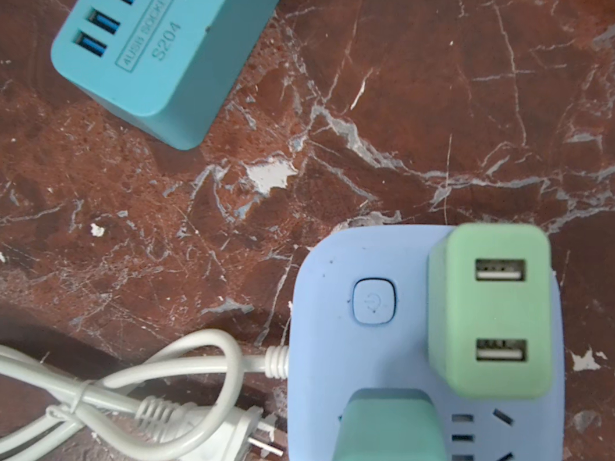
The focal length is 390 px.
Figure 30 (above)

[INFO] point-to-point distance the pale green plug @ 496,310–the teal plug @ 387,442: 3.8 centimetres
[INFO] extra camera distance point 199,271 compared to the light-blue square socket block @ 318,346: 4.4 centimetres
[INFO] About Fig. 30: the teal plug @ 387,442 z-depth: 8.2 centimetres
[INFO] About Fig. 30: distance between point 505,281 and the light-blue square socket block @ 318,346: 7.3 centimetres
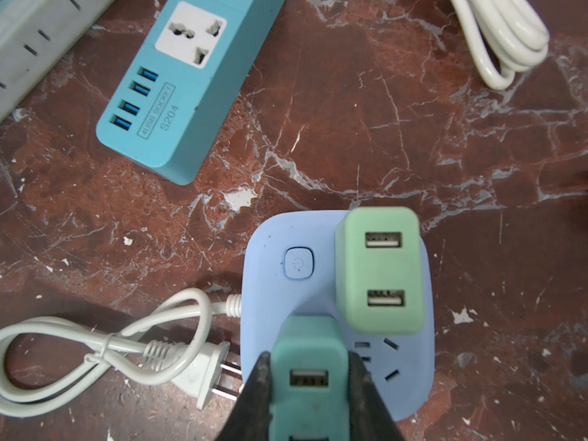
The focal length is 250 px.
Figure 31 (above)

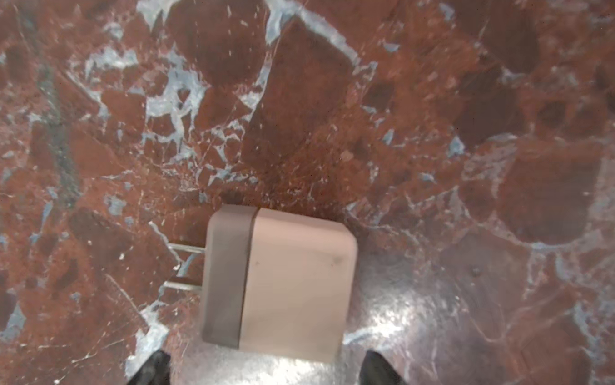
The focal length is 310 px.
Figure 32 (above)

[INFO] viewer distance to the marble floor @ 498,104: 12.0 centimetres
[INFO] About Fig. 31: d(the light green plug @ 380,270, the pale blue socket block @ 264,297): 6.5 centimetres
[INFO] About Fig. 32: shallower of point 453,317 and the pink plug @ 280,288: The pink plug @ 280,288
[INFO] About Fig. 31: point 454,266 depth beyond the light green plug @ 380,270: 7.1 centimetres
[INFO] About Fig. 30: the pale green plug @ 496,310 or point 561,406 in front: The pale green plug @ 496,310
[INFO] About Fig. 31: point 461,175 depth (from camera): 16.1 centimetres
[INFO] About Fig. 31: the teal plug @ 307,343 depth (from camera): 8.1 centimetres
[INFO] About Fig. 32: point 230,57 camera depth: 11.3 centimetres
